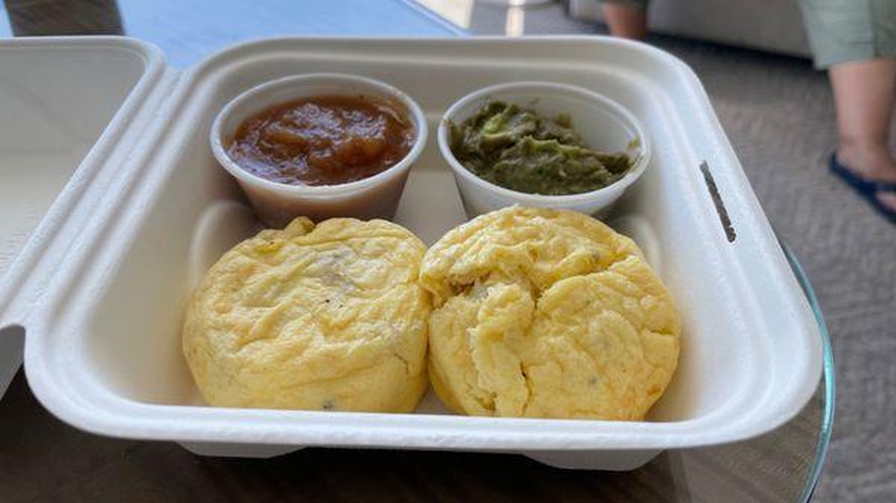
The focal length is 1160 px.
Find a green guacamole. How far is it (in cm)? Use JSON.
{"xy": [532, 152], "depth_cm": 33.5}
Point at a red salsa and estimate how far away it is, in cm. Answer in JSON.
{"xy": [323, 141], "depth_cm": 34.1}
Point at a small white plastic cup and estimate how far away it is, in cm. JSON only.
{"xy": [317, 196], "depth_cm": 32.8}
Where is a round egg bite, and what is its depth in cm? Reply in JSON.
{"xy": [548, 320], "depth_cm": 28.7}
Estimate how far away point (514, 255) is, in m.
0.295
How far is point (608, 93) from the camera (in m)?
0.364
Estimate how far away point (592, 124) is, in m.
0.356
